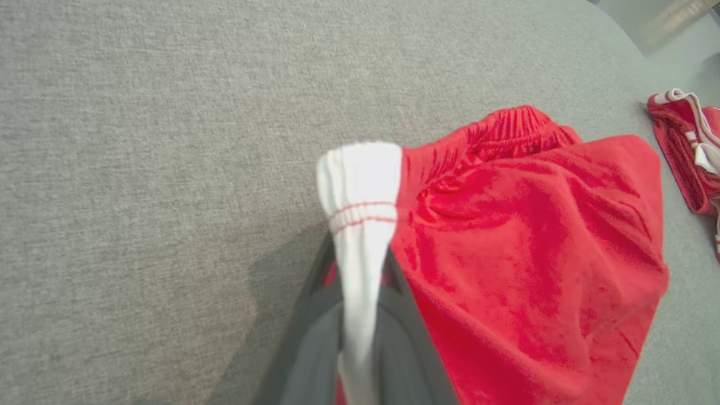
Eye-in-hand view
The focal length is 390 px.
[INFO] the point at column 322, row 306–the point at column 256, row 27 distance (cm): 16.7
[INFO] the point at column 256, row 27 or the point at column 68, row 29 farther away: point at column 256, row 27
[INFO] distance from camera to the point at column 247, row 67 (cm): 18.0
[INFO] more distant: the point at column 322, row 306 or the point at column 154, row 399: point at column 154, row 399
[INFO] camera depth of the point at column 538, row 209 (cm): 14.9
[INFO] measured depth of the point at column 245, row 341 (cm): 13.2
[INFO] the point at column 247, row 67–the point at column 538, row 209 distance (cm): 14.0
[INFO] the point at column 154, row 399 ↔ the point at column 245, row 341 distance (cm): 3.2
